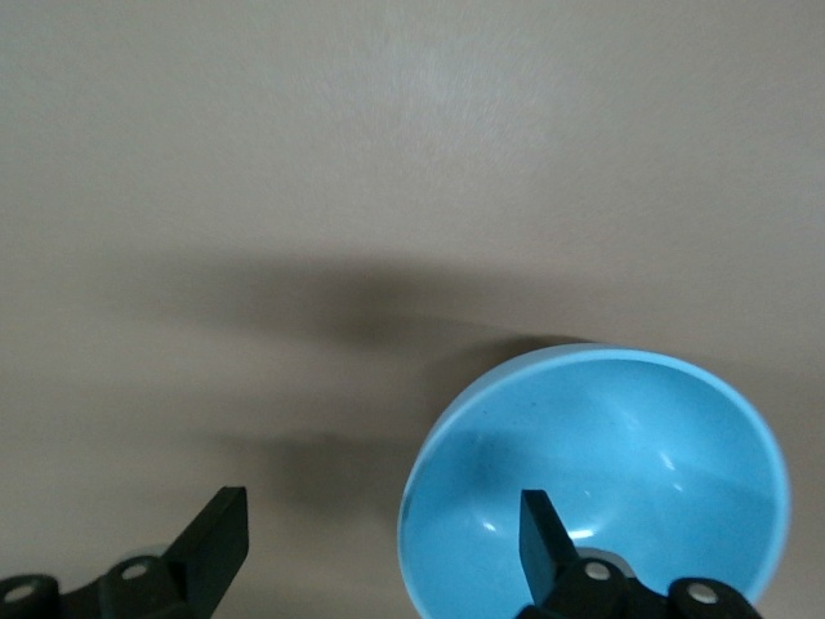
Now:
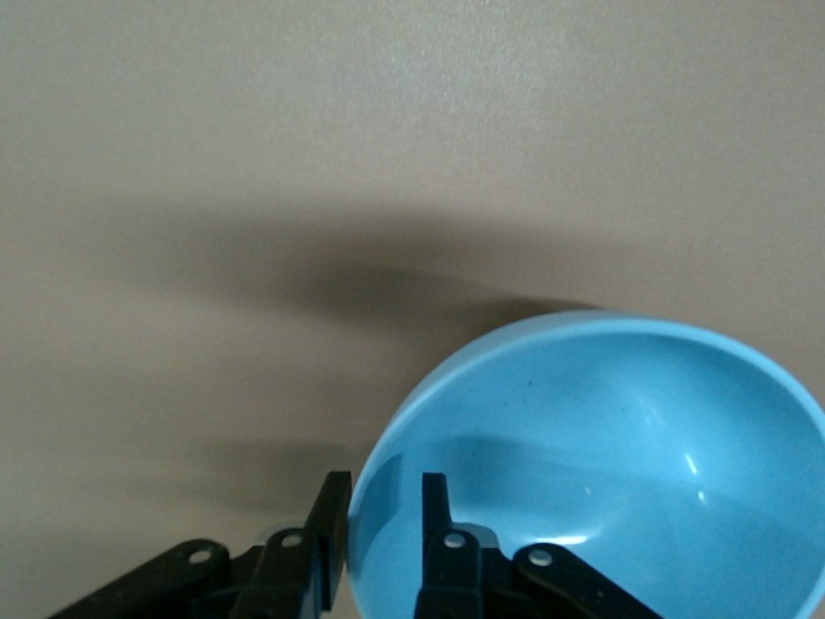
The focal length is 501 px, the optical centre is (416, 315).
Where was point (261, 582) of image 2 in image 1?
on the gripper
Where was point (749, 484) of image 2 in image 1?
[713, 474]
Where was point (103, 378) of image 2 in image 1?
[180, 419]
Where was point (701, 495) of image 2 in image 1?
[679, 487]
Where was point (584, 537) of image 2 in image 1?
[587, 531]
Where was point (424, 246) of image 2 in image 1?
[442, 298]
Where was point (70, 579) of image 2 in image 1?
hidden
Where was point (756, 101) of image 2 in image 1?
[692, 174]
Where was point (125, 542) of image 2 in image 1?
hidden
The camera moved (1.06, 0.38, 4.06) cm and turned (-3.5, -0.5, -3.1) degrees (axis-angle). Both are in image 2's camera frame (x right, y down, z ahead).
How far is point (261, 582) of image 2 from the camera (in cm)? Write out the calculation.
Match in image 1: it moves with the camera, so can't triangulate
Depth by eye: about 9.6 cm
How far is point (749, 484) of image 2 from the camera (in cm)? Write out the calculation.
Match in image 1: (713, 474)
Lens distortion: small
Corrected for the turn = (713, 474) rotated by (3.5, 0.5, 3.1) degrees = (705, 457)
Shift in x = 705 - 749 = -44 px
Pixels from centre = 705 - 416 = 289 px
Depth = (focal length * move right - pixels from centre * move ahead) / shift = (501 * 1.06 - 289 * 4.06) / (-44) = (531.06 - 1173.34) / (-44) = -642.28 / (-44) = 14.6 cm
